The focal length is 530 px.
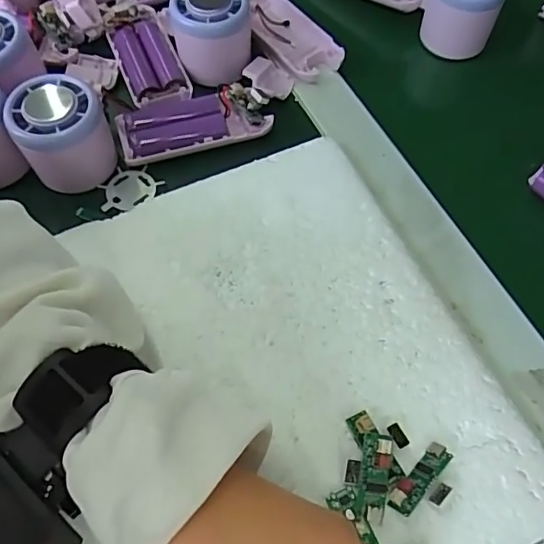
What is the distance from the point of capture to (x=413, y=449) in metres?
0.272

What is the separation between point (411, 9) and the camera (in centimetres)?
42.6

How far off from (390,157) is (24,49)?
0.831 ft

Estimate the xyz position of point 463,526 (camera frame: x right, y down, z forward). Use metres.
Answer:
(0.093, 0.124, 0.254)

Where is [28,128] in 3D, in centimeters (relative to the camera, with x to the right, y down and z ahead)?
(-14.3, -8.5, 31.9)

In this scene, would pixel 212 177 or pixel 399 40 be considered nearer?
pixel 212 177

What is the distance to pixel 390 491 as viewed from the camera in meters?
0.257

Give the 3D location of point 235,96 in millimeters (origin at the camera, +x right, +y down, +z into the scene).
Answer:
(-26, -125, 379)

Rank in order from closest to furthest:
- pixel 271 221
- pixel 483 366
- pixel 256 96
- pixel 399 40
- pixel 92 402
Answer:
pixel 92 402 → pixel 483 366 → pixel 271 221 → pixel 256 96 → pixel 399 40

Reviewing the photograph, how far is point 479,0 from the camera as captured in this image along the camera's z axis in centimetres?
38.1

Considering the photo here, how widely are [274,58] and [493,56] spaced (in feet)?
0.603

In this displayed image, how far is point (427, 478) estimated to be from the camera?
0.258 m

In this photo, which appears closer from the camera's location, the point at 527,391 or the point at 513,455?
the point at 513,455

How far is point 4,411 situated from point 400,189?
260 mm

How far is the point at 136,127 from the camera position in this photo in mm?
367

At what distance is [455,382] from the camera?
0.935 feet

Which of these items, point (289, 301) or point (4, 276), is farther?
point (289, 301)

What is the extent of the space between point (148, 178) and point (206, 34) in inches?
4.20

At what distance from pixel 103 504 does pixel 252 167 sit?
229mm

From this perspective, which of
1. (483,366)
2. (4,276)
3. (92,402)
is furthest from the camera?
(483,366)

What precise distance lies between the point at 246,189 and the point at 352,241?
3.12 inches

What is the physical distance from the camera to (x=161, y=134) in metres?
0.370

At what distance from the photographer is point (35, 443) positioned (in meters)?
0.230
